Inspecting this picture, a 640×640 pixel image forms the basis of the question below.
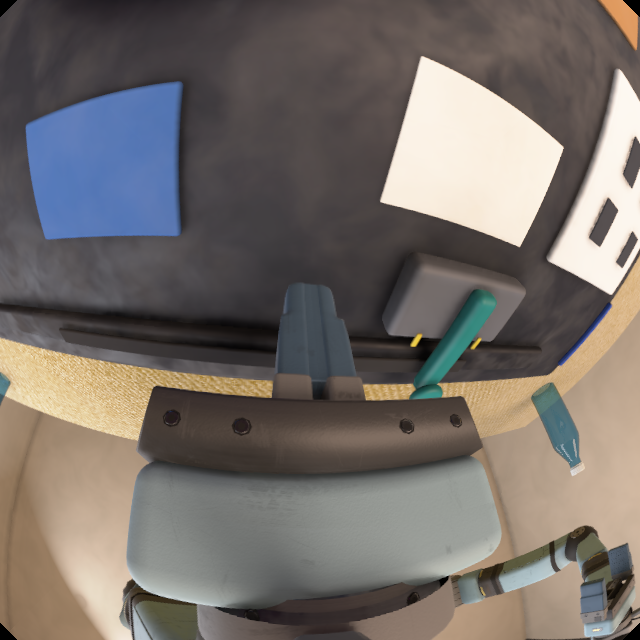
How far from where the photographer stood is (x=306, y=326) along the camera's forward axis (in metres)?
0.10

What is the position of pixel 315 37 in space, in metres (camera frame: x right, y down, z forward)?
(-0.002, -0.118, 0.065)

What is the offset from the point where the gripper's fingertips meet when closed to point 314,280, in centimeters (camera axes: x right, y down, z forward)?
(0.5, -2.0, 2.3)

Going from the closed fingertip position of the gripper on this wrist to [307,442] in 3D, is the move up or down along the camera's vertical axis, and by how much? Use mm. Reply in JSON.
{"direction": "down", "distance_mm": 32}

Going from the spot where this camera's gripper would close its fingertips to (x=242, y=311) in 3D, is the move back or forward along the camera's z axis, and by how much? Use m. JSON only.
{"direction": "forward", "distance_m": 0.035}

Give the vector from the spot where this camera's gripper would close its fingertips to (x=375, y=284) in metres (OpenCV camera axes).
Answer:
(0.042, -0.019, 0.029)

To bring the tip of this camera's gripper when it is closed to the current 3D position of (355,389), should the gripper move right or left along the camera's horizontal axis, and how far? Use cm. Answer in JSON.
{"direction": "right", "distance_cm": 1.9}

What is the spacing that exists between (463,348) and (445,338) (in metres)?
0.01

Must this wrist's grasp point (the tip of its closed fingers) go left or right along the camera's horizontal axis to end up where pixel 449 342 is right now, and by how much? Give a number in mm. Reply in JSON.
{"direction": "right", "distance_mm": 93}

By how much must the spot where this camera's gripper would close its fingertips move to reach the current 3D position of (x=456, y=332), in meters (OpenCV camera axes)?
(0.094, 0.011, 0.022)

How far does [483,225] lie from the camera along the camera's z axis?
0.13 m

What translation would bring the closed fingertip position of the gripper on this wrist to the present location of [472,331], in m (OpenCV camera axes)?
(0.104, 0.010, 0.018)

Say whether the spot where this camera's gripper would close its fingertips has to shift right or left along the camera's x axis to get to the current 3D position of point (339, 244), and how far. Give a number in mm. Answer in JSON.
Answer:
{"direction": "right", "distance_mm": 18}

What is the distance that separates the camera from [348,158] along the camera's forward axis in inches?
4.22

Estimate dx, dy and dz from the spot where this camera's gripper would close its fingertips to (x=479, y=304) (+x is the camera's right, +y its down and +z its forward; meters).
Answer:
(0.101, -0.006, 0.004)

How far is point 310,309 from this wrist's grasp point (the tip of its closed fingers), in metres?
0.03

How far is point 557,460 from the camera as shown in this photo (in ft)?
3.78

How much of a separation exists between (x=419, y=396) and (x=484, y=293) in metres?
0.09

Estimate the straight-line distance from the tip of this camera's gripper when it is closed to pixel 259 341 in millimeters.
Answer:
53
